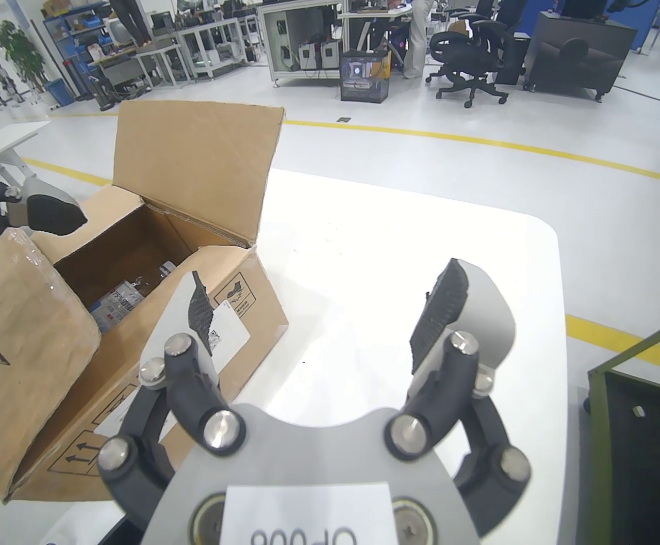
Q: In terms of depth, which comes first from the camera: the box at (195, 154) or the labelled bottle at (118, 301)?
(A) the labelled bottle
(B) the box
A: B
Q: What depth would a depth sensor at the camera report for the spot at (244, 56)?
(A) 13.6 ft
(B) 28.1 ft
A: A
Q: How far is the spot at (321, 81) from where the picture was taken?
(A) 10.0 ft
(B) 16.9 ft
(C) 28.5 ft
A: A
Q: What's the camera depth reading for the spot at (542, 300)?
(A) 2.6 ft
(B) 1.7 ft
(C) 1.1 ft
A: C
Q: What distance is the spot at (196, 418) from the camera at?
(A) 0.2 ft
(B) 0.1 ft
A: A
